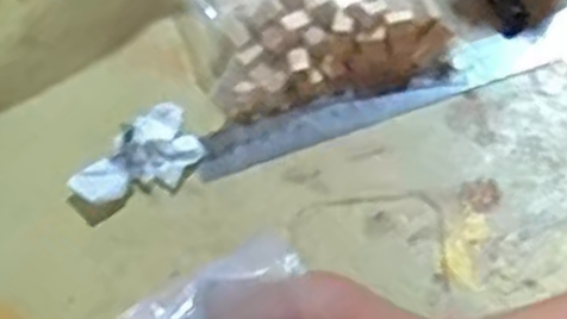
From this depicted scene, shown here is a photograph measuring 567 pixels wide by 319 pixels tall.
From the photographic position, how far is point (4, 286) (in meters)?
0.50

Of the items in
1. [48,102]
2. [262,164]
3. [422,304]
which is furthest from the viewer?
[48,102]

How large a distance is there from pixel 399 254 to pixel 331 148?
0.07 m

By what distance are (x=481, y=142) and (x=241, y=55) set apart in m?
0.14

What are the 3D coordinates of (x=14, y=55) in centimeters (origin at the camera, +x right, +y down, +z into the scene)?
(-16.1, -6.2, 58.6)

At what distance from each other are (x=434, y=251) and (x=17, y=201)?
0.23 meters

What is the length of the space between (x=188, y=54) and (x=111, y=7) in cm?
6.6

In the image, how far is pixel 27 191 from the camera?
531 millimetres

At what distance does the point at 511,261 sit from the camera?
18.11 inches

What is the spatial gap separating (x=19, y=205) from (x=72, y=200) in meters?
0.03

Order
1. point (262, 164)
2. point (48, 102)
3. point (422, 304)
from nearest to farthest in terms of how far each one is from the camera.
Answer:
1. point (422, 304)
2. point (262, 164)
3. point (48, 102)

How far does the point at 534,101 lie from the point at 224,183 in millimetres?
174

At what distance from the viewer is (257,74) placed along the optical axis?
1.720 ft

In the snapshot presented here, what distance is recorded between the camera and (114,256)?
0.49 m

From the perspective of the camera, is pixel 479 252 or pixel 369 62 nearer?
pixel 479 252

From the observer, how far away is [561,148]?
48.6 centimetres

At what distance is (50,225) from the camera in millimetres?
516

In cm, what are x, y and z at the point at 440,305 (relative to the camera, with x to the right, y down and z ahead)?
(7.7, 7.2, 45.3)

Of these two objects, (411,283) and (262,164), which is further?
(262,164)

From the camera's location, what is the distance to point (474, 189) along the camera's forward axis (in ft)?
1.58

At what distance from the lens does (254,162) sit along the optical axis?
1.701 ft

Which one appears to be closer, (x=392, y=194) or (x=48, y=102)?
(x=392, y=194)

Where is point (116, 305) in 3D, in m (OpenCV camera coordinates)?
(-0.084, 0.074, 0.481)
